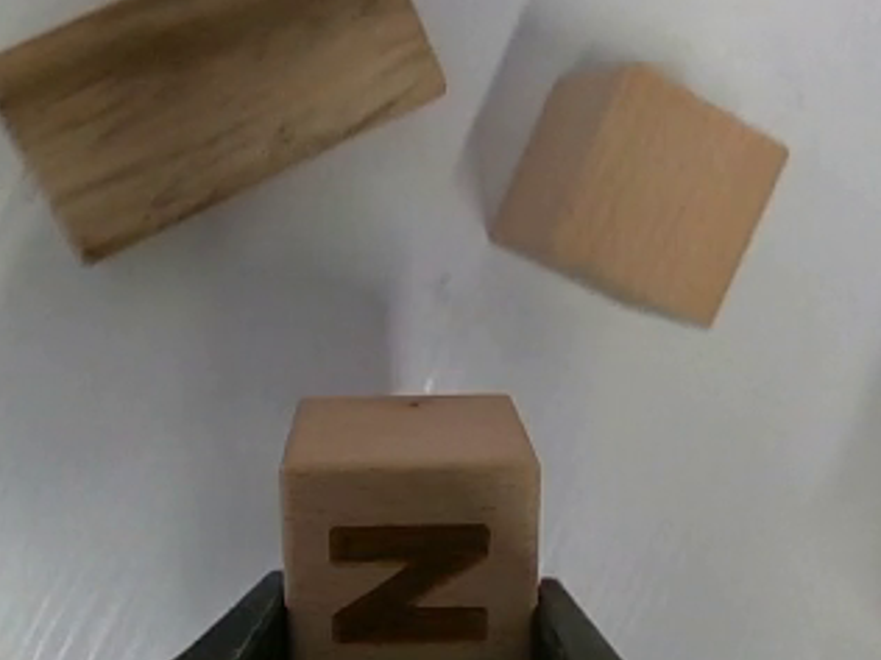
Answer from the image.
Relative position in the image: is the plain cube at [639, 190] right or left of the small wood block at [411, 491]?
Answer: Right
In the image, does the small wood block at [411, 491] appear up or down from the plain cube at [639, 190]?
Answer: Down
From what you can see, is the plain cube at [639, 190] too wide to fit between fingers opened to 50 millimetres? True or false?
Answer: False
